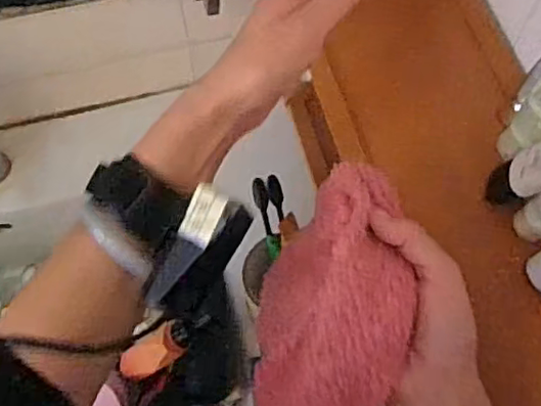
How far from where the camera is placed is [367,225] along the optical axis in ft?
1.202

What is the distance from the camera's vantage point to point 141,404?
0.631m

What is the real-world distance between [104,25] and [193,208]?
477 mm

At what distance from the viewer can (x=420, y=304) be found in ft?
1.206

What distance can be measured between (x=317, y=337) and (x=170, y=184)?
0.119 metres

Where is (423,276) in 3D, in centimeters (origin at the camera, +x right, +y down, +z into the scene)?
(8.6, 4.1, 36.8)

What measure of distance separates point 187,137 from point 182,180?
0.026 metres

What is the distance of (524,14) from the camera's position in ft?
1.891

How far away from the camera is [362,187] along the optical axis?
0.370m

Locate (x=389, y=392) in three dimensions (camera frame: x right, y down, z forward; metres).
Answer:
(0.066, 0.105, 0.364)

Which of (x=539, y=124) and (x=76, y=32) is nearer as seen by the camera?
(x=539, y=124)

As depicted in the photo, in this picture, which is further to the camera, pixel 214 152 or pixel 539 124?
pixel 539 124

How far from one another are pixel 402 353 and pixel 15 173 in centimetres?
56.0

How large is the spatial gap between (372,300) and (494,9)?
1.285 ft

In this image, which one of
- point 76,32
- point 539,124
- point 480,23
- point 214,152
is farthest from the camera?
point 76,32

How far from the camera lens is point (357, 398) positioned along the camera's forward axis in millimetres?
365

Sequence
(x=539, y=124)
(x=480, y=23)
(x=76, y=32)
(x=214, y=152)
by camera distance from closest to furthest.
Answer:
(x=214, y=152)
(x=539, y=124)
(x=480, y=23)
(x=76, y=32)

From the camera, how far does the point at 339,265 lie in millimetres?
361

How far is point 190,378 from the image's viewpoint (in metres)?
0.641

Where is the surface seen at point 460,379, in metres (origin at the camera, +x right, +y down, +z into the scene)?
(0.106, 0.098, 0.367)

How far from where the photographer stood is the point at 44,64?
744mm
